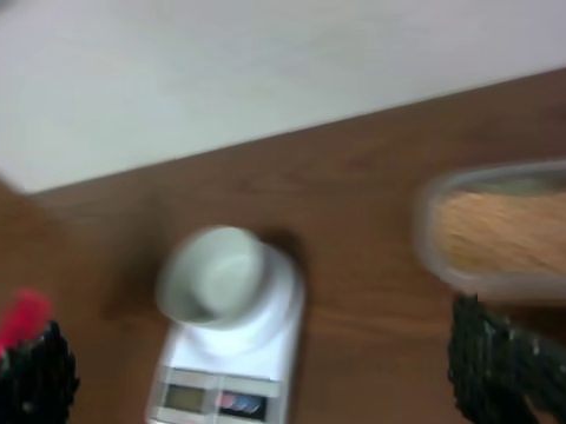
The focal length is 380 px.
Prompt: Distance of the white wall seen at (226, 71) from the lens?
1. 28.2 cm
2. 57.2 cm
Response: 2

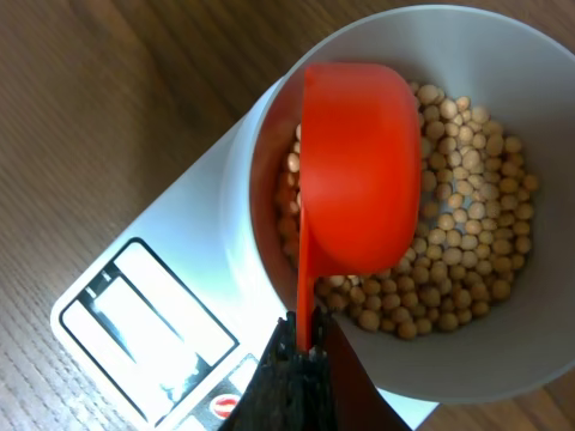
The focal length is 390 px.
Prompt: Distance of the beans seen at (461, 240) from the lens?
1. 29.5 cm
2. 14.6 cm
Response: 2

